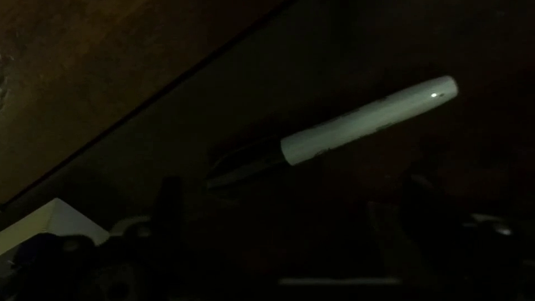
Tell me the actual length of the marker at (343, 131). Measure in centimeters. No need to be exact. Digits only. 14
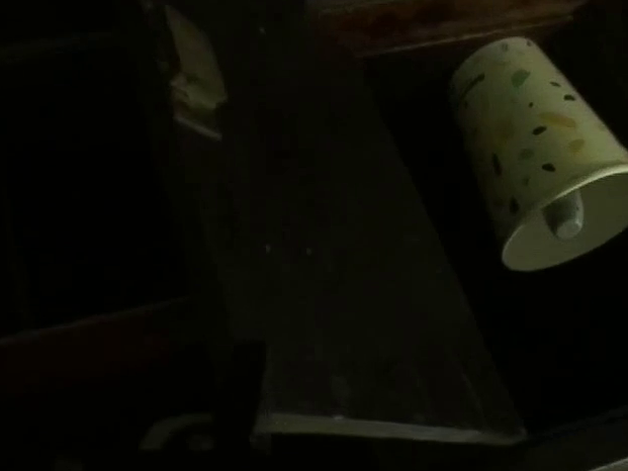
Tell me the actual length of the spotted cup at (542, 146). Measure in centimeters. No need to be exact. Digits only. 13
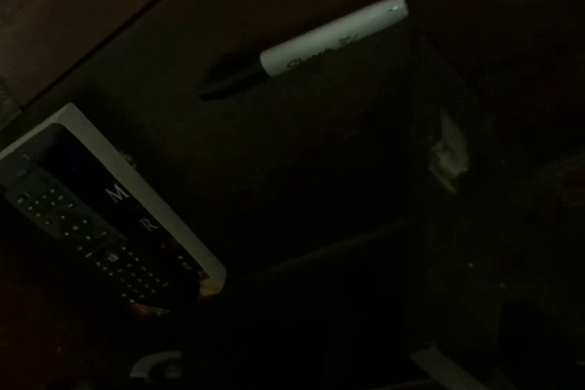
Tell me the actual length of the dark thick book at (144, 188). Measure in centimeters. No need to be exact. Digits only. 18
